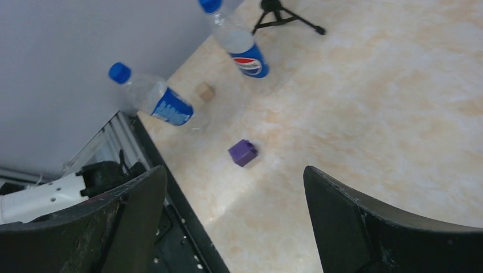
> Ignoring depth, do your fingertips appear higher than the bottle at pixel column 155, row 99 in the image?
no
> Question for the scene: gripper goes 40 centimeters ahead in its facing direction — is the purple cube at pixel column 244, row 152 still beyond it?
no
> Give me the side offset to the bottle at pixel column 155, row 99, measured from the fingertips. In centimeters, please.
left 14.7 centimeters
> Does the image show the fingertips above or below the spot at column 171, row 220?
above
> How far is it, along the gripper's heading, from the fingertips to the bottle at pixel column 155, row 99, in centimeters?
approx. 25.1 centimeters
